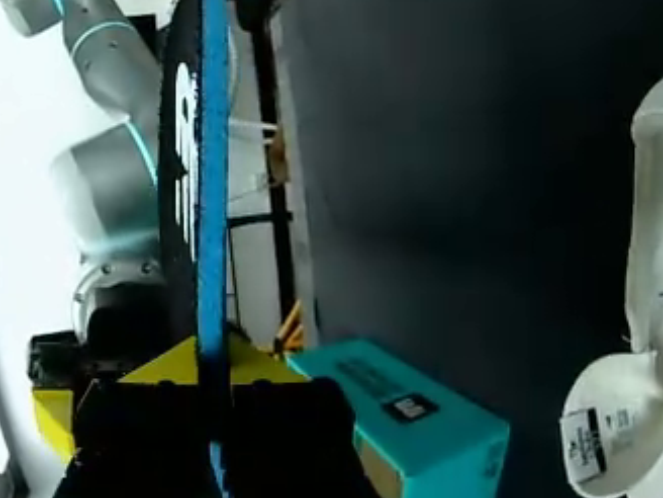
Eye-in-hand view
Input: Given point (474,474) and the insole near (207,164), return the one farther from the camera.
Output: point (474,474)
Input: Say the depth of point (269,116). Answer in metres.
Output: 3.037 m
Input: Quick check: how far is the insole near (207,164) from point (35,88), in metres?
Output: 3.250 m
